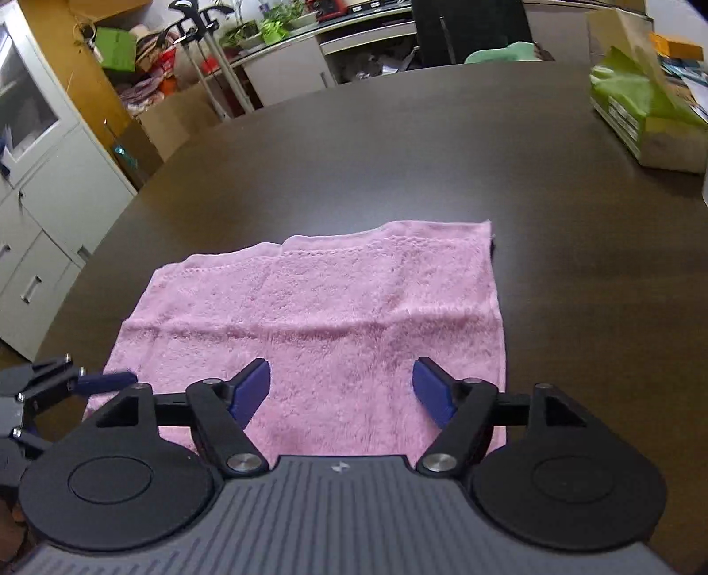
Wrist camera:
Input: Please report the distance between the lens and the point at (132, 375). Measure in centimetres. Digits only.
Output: 22.2
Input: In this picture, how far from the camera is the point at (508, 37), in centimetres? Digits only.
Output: 82.9
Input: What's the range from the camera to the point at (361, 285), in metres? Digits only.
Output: 0.208
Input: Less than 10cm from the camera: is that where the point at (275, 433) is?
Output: no
